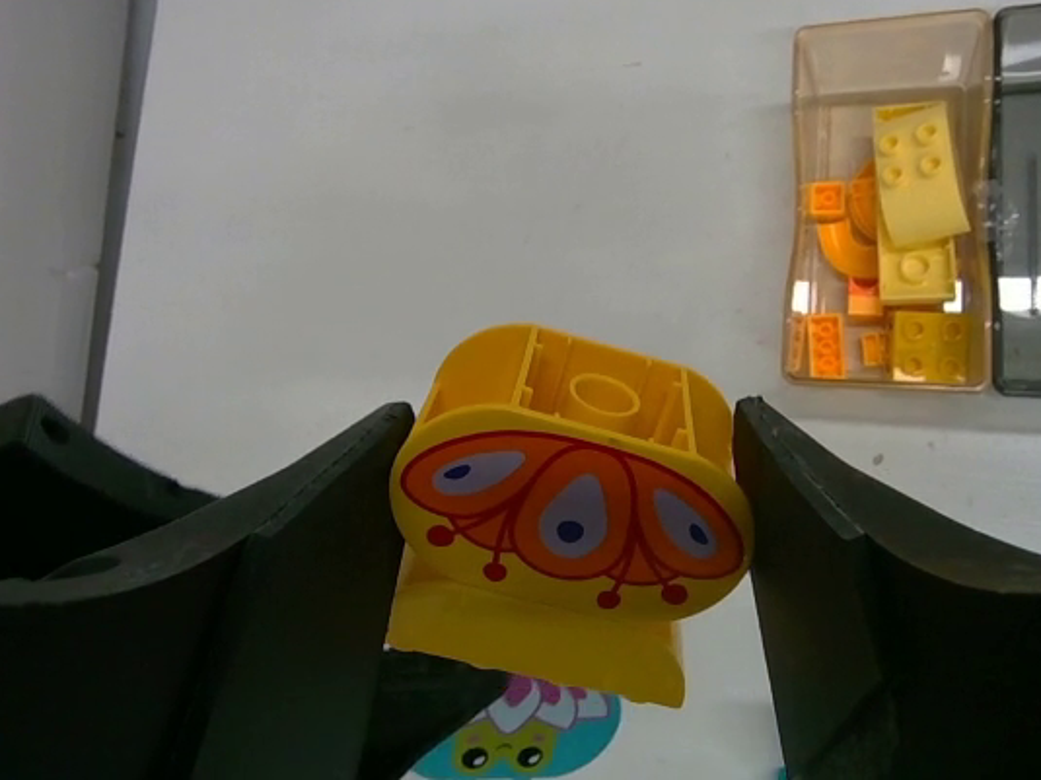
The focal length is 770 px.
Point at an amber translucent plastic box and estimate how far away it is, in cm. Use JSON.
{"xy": [886, 294], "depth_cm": 33.9}
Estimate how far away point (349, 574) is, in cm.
10.9
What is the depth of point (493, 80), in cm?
47.2
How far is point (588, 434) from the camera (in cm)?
11.7
